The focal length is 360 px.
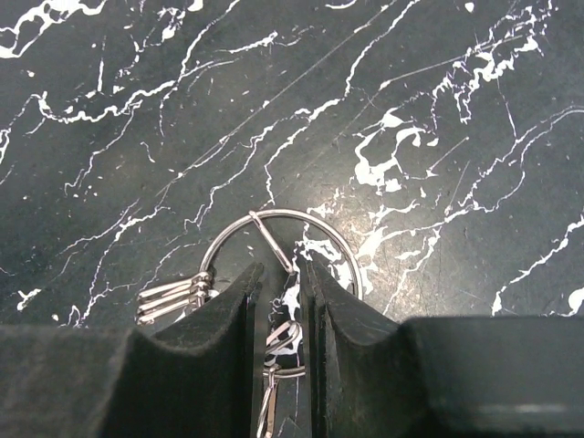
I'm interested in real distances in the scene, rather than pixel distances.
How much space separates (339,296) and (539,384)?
0.072 m

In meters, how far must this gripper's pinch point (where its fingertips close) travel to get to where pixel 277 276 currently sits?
0.036

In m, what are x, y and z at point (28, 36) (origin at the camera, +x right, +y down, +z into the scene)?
(-0.150, -0.106, 0.203)

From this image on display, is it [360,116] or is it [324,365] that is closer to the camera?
[324,365]

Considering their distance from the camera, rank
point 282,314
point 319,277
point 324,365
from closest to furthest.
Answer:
1. point 324,365
2. point 319,277
3. point 282,314

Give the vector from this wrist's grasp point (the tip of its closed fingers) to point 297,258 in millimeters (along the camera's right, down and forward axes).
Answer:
(11, 2, 34)

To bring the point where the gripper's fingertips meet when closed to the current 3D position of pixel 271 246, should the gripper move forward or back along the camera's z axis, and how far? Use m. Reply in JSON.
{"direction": "forward", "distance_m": 0.035}

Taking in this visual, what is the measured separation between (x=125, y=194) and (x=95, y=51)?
0.275 ft

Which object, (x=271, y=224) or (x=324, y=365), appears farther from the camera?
(x=271, y=224)

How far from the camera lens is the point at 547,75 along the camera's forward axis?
7.16 inches

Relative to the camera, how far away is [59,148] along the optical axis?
197mm

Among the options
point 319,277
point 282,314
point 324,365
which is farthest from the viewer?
point 282,314

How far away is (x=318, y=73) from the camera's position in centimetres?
19.0

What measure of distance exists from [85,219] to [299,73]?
14.0 centimetres

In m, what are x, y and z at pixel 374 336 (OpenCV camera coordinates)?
(0.016, 0.023, 0.072)

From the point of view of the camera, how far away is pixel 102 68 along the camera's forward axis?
7.80 inches

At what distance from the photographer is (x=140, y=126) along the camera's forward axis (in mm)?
194

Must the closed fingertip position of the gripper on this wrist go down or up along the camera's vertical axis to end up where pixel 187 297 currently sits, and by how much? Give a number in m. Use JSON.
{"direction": "down", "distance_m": 0.022}

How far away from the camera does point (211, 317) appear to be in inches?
3.42

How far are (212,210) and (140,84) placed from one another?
0.081 meters

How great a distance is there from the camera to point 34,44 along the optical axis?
0.202m

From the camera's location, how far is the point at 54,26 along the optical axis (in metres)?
0.202

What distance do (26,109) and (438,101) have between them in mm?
226

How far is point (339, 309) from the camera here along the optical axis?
91 millimetres

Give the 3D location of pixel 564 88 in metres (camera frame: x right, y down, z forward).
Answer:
(0.138, -0.068, 0.181)

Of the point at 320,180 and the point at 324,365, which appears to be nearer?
the point at 324,365

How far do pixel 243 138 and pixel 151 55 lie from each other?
71mm
